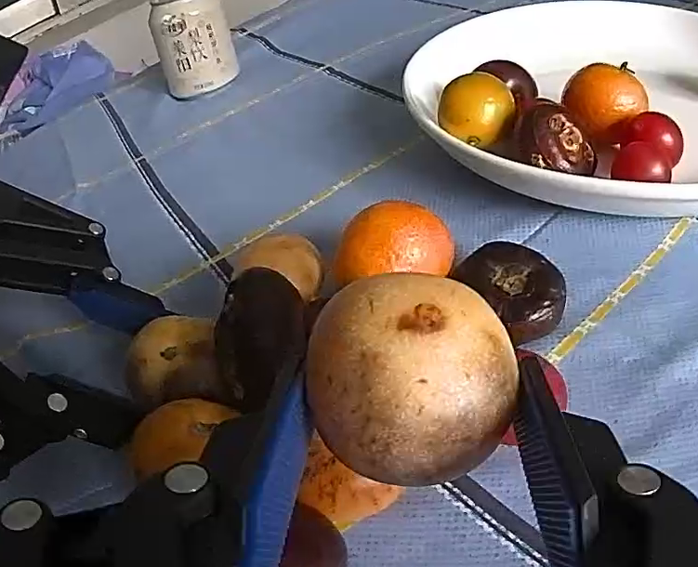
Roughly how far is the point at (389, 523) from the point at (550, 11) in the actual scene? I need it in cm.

36.5

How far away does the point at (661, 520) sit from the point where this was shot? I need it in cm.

6.6

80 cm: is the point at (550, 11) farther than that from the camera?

No

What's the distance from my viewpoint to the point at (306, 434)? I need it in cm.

11.5

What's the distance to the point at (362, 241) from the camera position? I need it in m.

0.205

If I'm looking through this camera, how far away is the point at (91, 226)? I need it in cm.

24.0

